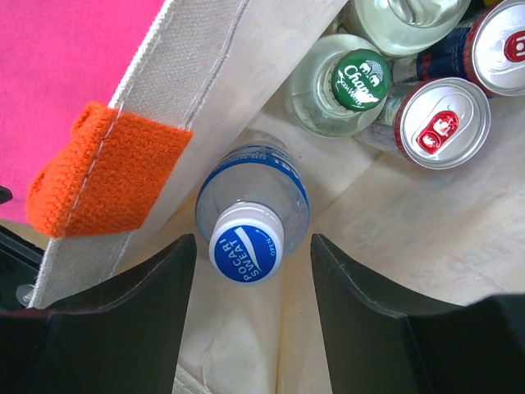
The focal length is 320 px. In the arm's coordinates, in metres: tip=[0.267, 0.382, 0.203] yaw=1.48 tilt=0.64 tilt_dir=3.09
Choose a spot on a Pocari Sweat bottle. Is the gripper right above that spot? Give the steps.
Pocari Sweat bottle: at (252, 209)
Spot straight below the gripper: (251, 241)
Gap right in the picture ≈ 0.001 m
Gap up in the picture ≈ 0.017 m
Picture right, in the arm's axes = (cos(yaw), sin(yaw)) = (cos(1.48), sin(1.48)) = (0.091, 0.996)
Picture up, in the arm's axes = (-sin(yaw), cos(yaw)) = (-0.996, 0.091)
Move = gap right × picture right + gap up × picture up = 0.001 × (0.091, 0.996) + 0.017 × (-0.996, 0.091) = (-0.017, 0.003) m
New position = tip + move = (0.267, 0.382) + (-0.017, 0.003) = (0.250, 0.385) m
Distance to move = √((-0.017)² + 0.003²) = 0.017 m
Lined up (within 0.02 m)? 0.017 < 0.02, so yes
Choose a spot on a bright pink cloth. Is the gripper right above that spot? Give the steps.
Bright pink cloth: at (68, 51)
Spot straight below the gripper: (251, 241)
Gap right in the picture ≈ -0.167 m
Gap up in the picture ≈ 0.116 m
Picture right, in the arm's axes = (cos(yaw), sin(yaw)) = (cos(1.48), sin(1.48)) = (0.091, 0.996)
Picture up, in the arm's axes = (-sin(yaw), cos(yaw)) = (-0.996, 0.091)
Move = gap right × picture right + gap up × picture up = -0.167 × (0.091, 0.996) + 0.116 × (-0.996, 0.091) = (-0.131, -0.156) m
New position = tip + move = (0.267, 0.382) + (-0.131, -0.156) = (0.136, 0.226) m
Distance to move = √((-0.131)² + (-0.156)²) = 0.204 m
Lined up (within 0.02 m)? 0.204 ≥ 0.02, so no
